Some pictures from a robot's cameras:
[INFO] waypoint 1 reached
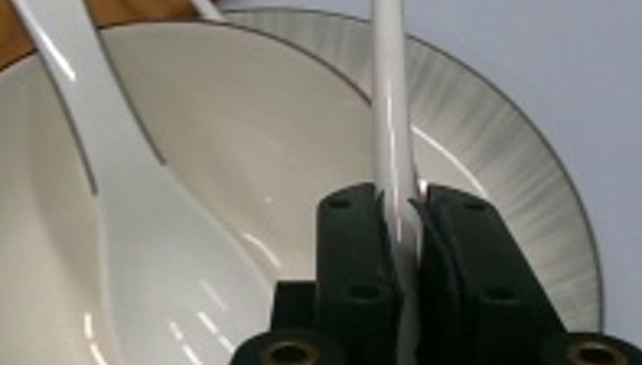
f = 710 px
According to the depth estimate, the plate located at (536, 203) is 8.4 in from the camera.
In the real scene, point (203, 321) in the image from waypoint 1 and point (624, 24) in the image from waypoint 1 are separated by 8.5 in, point to point.
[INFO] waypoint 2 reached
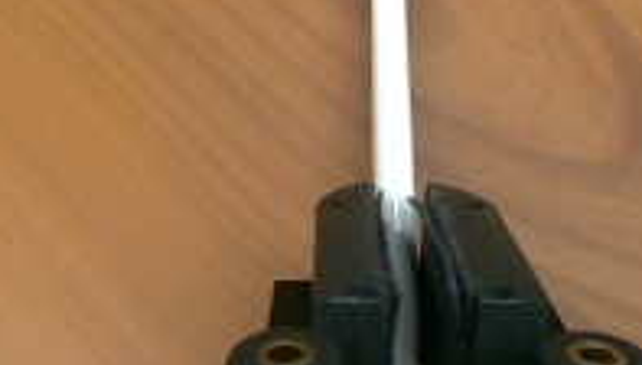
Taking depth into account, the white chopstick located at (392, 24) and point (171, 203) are 2.0 in apart.
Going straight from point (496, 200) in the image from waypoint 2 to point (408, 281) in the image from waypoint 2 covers 1.5 in.
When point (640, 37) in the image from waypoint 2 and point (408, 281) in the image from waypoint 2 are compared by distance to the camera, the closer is point (408, 281) in the image from waypoint 2.
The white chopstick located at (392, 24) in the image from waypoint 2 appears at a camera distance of 5.2 in.
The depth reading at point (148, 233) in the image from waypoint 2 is 5.0 in.
